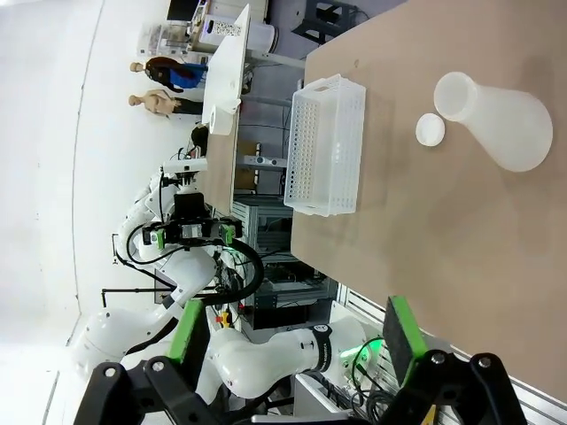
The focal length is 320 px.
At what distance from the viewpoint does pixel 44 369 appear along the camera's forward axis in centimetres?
258.9

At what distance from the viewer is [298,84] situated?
9.513 feet

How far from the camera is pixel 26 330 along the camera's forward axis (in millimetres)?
3212

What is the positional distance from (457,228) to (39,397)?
3.733 metres

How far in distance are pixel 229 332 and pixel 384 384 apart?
0.417 m

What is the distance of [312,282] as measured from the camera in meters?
2.177

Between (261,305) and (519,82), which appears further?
(261,305)

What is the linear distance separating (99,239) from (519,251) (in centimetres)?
442.1

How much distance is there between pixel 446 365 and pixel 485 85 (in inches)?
16.88

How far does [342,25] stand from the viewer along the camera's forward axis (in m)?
2.057

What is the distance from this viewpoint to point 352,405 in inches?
30.72

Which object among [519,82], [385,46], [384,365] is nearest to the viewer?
[519,82]

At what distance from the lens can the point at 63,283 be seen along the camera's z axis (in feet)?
11.634

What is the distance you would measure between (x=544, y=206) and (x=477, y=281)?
0.466ft

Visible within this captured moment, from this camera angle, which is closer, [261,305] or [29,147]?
[261,305]

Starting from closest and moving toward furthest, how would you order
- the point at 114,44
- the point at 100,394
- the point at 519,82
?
the point at 100,394
the point at 519,82
the point at 114,44

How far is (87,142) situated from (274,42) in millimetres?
2669

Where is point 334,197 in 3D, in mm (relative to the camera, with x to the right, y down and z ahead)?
(95, -43, 629)

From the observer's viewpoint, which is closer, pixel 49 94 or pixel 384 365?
pixel 384 365

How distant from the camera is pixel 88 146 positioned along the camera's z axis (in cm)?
355.2

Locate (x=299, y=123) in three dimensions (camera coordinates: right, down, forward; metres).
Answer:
(0.034, -0.238, 0.781)

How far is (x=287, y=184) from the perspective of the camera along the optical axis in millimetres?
793

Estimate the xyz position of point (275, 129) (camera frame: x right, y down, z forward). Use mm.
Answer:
(-122, -974, 3427)
